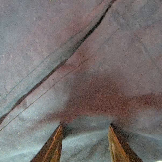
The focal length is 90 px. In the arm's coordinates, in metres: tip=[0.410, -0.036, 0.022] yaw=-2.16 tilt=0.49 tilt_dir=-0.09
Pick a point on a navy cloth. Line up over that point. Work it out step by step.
Navy cloth: at (26, 55)
Spot straight below the gripper: (85, 130)
Gap right in the picture ≈ -0.078 m
Gap up in the picture ≈ 0.077 m
Picture right, in the arm's axes = (cos(yaw), sin(yaw)) = (cos(-2.16), sin(-2.16)) = (-0.556, -0.831)
Picture up, in the arm's axes = (-sin(yaw), cos(yaw)) = (0.831, -0.556)
Move = gap right × picture right + gap up × picture up = -0.078 × (-0.556, -0.831) + 0.077 × (0.831, -0.556) = (0.107, 0.022) m
Target = tip + move = (0.410, -0.036) + (0.107, 0.022) = (0.517, -0.014) m
Length of the move = √(0.107² + 0.022²) = 0.109 m
Lined up to begin with (within 0.02 m)? 0.109 ≥ 0.02, so no
